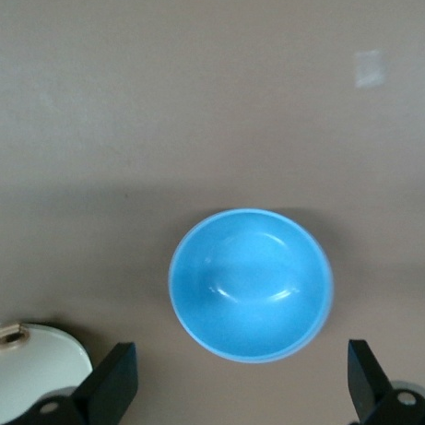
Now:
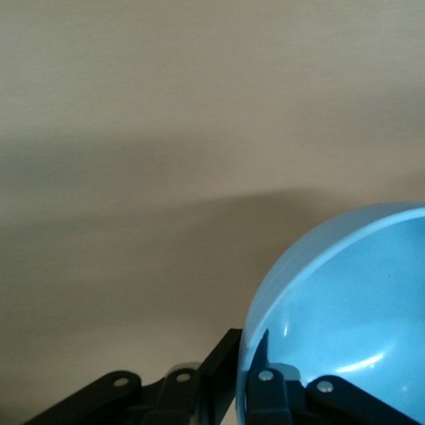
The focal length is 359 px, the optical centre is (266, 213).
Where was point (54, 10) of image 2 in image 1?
[222, 108]
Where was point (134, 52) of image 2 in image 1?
[261, 133]
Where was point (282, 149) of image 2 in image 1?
[340, 198]
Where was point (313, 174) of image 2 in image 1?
[358, 216]
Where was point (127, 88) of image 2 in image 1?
[253, 152]
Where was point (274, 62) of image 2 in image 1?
[341, 146]
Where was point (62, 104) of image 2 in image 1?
[214, 157]
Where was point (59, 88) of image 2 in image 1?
[215, 148]
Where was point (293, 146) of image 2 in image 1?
[347, 197]
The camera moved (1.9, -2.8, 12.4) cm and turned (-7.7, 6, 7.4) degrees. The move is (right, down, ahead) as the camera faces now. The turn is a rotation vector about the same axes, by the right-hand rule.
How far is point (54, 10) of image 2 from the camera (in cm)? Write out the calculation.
In image 1: (222, 108)
Lens distortion: small
Without the rotation = (222, 108) rotated by (7.7, -6, -7.4) degrees = (163, 60)
Shift in x = 163 − 54 = 109 px
Pixels from centre = 163 − 266 = -103 px
Depth = (focal length × move right − pixels from centre × move ahead) / shift = (359 × 1.9 − (-103) × 12.4) / 109 = (682.1 − (-1277.2)) / 109 = 1959.3 / 109 = 18.0 cm
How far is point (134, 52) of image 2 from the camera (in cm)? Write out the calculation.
In image 1: (261, 133)
Lens distortion: small
Without the rotation = (261, 133) rotated by (7.7, -6, -7.4) degrees = (208, 84)
Shift in x = 208 − 134 = 74 px
Pixels from centre = 208 − 266 = -58 px
Depth = (focal length × move right − pixels from centre × move ahead) / shift = (359 × 1.9 − (-58) × 12.4) / 74 = (682.1 − (-719.2)) / 74 = 1401.3 / 74 = 18.9 cm
